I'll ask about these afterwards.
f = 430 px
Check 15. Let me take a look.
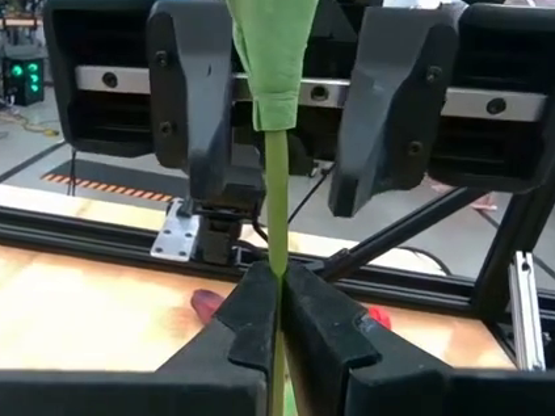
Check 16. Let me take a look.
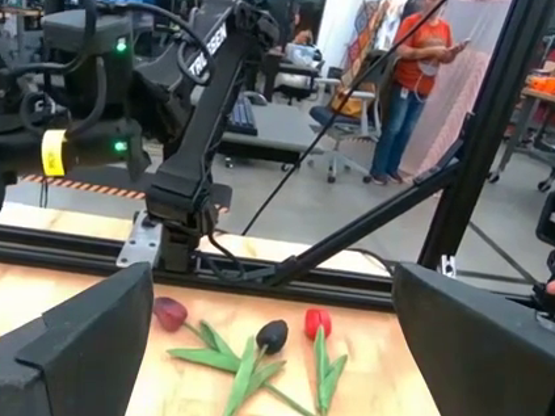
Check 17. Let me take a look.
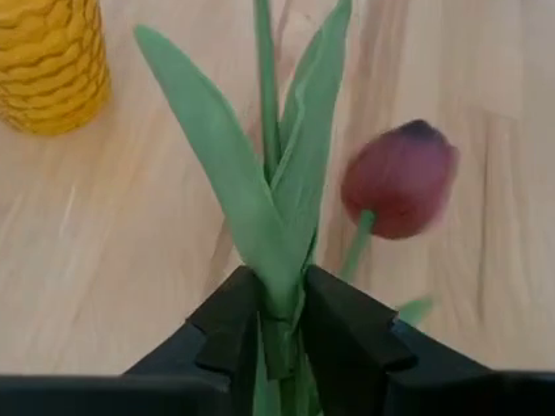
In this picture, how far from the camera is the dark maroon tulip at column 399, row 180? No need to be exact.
14 centimeters

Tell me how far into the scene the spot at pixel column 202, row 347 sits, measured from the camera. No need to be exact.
6 centimeters

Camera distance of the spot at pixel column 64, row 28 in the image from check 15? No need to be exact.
15 centimeters

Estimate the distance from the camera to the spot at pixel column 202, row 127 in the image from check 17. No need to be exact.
11 centimeters

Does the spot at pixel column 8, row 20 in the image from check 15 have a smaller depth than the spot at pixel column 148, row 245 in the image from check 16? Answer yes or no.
No

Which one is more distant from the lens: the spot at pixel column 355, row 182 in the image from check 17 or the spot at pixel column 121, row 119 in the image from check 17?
The spot at pixel column 121, row 119 in the image from check 17

